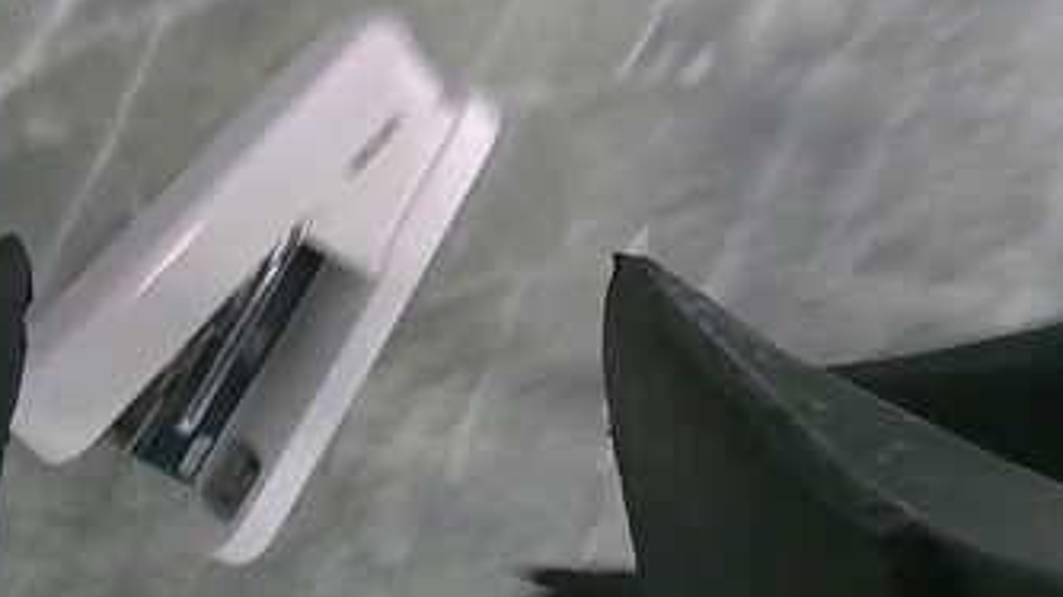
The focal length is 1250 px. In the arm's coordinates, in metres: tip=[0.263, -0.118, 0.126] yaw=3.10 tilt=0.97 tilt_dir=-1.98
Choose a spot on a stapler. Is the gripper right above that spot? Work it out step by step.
Stapler: pixel (215, 343)
Going straight down, the gripper lands at: (82, 211)
Gap right in the image: about 0.021 m
Gap up in the image: about -0.024 m
Image right, in the arm's axes = (cos(yaw), sin(yaw)) = (cos(3.10), sin(3.10)) = (-0.999, 0.042)
Image up, in the arm's axes = (-sin(yaw), cos(yaw)) = (-0.042, -0.999)
Move = gap right * image right + gap up * image up = 0.021 * (-0.999, 0.042) + (-0.024) * (-0.042, -0.999) = (-0.020, 0.025) m
Goal = tip + move = (0.263, -0.118) + (-0.020, 0.025) = (0.243, -0.093) m
Distance to move = sqrt((-0.020)^2 + 0.025^2) = 0.032 m
Lined up (within 0.02 m)? 0.032 >= 0.02, so no
